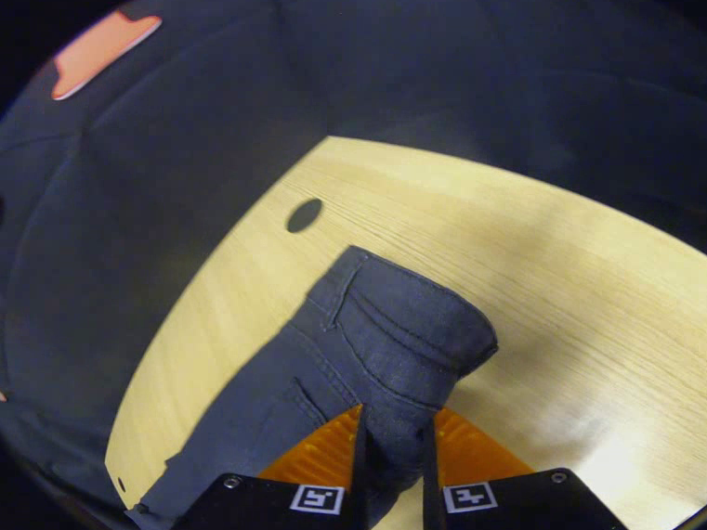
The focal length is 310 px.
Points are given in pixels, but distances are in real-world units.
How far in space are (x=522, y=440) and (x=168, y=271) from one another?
497mm

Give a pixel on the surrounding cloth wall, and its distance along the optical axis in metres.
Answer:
(182, 156), 0.334 metres

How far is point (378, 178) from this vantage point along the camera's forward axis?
32.4 cm

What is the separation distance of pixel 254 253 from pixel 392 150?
0.230 meters

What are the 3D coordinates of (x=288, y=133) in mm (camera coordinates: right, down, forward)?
(-105, -231, 414)

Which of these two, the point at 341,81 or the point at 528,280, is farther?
the point at 341,81

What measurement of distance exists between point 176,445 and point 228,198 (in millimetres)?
397

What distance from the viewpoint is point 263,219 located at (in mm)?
410

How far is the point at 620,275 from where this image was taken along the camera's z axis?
0.134 m

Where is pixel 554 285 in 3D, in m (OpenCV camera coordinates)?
(0.127, 0.013, 0.158)

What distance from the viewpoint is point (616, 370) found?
10.7cm

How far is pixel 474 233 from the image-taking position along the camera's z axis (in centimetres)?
21.5

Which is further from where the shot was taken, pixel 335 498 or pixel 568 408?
pixel 568 408

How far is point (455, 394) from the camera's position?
0.155 m

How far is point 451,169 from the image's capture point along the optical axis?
27.3 cm

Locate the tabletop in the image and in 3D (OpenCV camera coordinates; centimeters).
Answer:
(609, 314), at (15.2, 3.1, 12.7)

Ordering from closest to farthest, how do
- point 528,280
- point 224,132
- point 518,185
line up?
point 528,280, point 518,185, point 224,132

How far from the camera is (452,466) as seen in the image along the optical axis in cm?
7.4

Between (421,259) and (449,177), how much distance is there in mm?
108
